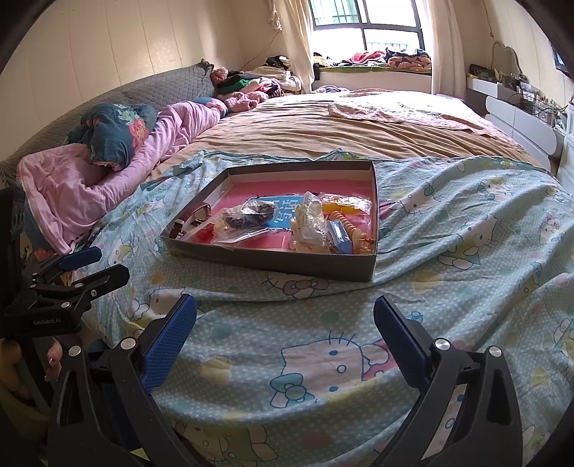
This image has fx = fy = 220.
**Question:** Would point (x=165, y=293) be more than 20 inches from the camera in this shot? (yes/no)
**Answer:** No

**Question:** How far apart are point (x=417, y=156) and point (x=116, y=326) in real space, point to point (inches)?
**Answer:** 25.9 inches

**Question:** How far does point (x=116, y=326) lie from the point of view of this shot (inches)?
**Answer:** 9.3 inches

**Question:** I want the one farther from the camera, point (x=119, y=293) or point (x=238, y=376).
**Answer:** Point (x=119, y=293)

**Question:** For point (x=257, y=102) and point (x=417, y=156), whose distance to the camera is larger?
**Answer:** Point (x=257, y=102)

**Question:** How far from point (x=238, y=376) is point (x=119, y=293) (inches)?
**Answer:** 10.0 inches

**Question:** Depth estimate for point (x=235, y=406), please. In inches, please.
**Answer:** 5.6 inches

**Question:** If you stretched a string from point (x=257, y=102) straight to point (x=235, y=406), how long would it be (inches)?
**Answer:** 66.6 inches

